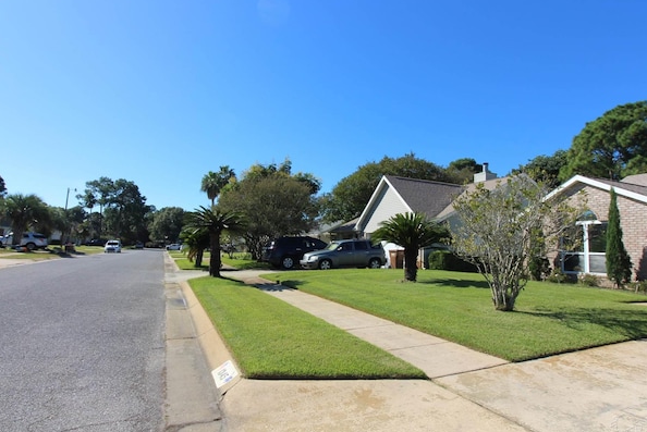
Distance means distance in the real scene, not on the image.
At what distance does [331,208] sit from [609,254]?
2929cm

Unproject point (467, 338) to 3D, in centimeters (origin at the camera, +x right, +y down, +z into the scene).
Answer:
(218, 187, 606)

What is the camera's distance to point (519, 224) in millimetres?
7572

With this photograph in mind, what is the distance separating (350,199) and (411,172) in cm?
671

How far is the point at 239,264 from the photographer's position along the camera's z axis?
81.5ft

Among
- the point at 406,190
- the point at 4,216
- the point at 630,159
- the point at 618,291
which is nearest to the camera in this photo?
the point at 618,291

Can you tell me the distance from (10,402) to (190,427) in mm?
1970

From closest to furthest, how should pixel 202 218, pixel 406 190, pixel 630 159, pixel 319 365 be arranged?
pixel 319 365 → pixel 202 218 → pixel 406 190 → pixel 630 159

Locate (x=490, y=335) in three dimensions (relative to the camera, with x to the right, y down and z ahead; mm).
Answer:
(2582, 1852, 6180)

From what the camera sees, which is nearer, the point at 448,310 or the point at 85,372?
the point at 85,372

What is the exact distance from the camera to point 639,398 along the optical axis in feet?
13.2

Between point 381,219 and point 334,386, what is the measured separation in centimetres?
2170

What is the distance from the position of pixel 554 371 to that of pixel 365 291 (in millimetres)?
6402

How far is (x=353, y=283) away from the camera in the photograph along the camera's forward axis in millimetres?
12756

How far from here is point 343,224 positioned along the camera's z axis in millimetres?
36470

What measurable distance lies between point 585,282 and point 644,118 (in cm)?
2762

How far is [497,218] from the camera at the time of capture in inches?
306

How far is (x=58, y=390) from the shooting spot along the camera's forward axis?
4395mm

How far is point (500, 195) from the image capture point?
8.06 meters

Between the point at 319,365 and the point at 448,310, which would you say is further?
the point at 448,310

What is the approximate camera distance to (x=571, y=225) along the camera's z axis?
7.64m

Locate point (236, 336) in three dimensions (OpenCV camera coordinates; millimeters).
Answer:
(-1344, 1877, 6197)

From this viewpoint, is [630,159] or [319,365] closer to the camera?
[319,365]
